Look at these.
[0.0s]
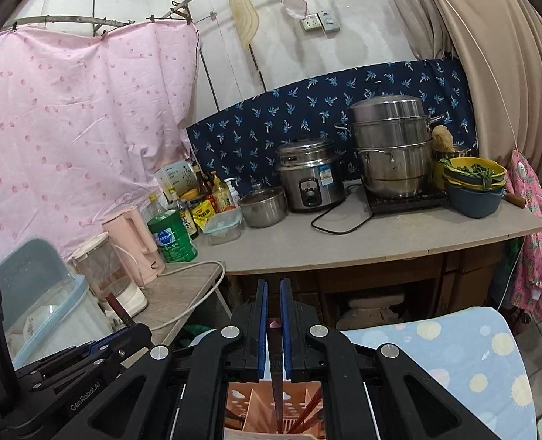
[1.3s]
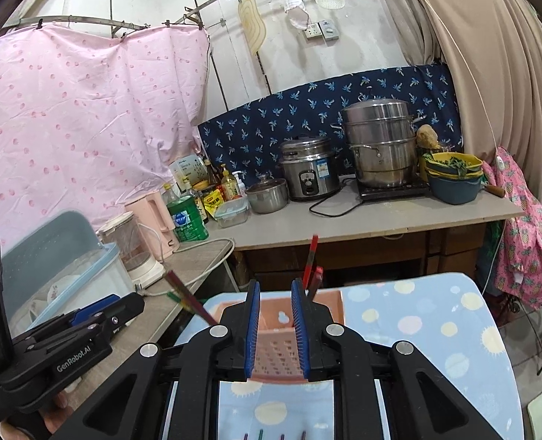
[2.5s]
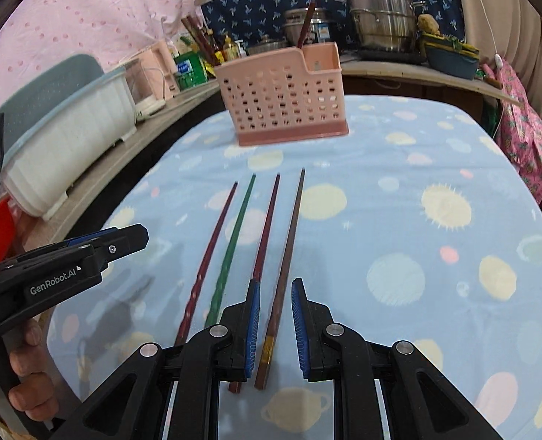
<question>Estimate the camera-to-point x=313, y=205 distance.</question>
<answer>234 mm</answer>
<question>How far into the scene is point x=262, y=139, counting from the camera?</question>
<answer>361 mm</answer>
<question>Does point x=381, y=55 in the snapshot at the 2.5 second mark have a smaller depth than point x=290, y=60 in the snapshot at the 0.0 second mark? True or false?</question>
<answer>True</answer>
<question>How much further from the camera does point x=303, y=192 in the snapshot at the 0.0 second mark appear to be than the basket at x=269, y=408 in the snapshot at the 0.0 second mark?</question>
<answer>602 mm</answer>
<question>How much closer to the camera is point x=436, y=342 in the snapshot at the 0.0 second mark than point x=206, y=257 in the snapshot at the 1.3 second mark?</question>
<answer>422 mm</answer>
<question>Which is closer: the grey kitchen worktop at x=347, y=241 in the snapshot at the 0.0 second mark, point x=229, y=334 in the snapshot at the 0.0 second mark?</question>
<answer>Point x=229, y=334 in the snapshot at the 0.0 second mark</answer>
